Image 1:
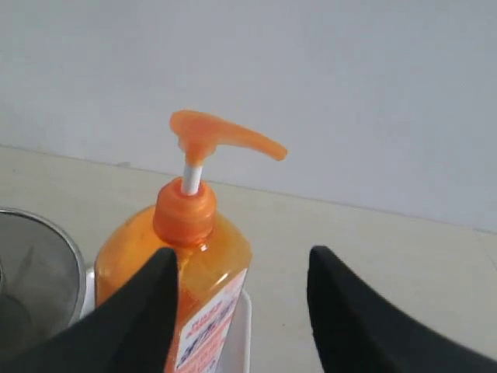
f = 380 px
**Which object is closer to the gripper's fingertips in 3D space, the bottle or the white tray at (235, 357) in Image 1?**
the bottle

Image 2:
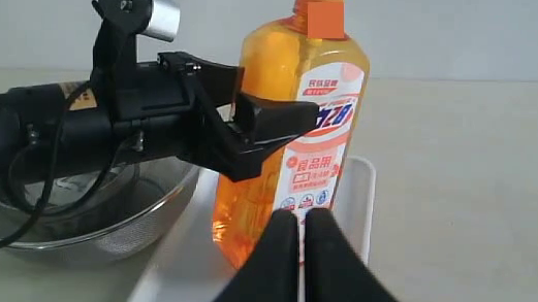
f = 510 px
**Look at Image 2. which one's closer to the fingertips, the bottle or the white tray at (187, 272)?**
the bottle

